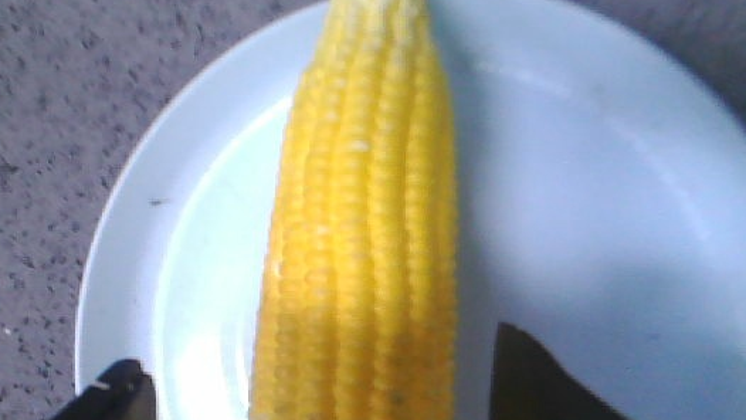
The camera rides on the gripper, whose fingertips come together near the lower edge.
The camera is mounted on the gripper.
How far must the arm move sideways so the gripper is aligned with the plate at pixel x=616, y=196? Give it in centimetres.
7.2 to the right
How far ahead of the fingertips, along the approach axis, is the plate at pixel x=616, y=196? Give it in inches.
2.7
